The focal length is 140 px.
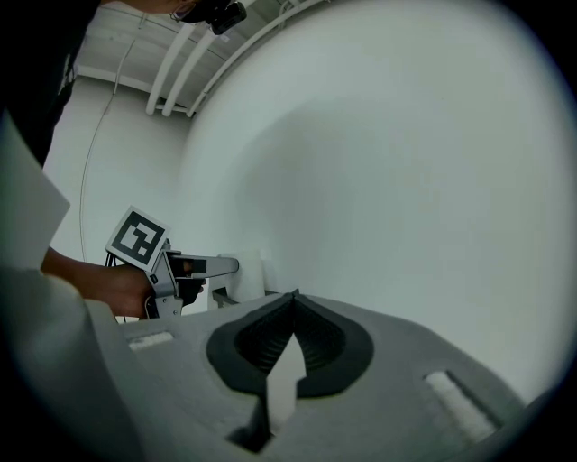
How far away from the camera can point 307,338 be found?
8.2cm

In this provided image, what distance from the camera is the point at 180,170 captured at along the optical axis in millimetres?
947

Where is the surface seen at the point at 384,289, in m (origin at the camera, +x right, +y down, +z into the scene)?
(0.140, 0.091, 0.169)

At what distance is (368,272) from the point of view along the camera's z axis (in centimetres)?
18.5

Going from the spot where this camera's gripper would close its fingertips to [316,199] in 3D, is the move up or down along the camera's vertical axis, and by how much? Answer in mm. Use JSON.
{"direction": "up", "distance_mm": 104}

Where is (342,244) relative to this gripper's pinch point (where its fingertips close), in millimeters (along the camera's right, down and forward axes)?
(91, -26, 105)

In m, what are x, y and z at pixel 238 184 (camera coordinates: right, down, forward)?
(-0.154, -0.131, 0.381)

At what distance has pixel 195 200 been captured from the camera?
60.3cm

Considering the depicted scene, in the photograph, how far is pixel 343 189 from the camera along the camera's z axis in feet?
0.702

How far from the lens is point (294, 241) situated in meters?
0.262

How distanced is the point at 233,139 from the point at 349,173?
0.444 meters

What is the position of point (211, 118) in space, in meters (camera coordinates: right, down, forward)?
(-0.496, -0.691, 0.647)

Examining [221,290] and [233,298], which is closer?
[233,298]

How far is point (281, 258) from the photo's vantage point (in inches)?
10.90

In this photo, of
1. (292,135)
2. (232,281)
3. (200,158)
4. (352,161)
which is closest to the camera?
(352,161)

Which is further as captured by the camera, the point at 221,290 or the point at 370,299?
the point at 221,290

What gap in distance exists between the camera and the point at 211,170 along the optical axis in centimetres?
51.3

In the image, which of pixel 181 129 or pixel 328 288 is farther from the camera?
pixel 181 129

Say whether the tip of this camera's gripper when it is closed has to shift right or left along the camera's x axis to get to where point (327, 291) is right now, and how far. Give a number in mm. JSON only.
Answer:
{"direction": "right", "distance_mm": 72}

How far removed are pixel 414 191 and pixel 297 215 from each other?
0.650ft

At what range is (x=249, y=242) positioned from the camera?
0.336 meters

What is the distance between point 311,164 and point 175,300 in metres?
0.323

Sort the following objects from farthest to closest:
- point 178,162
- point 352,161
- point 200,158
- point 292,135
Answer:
point 178,162 → point 200,158 → point 292,135 → point 352,161

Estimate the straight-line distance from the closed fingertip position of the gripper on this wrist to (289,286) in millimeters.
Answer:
169

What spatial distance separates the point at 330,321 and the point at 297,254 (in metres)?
0.194

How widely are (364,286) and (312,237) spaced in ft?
0.390

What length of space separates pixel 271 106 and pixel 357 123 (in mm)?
285
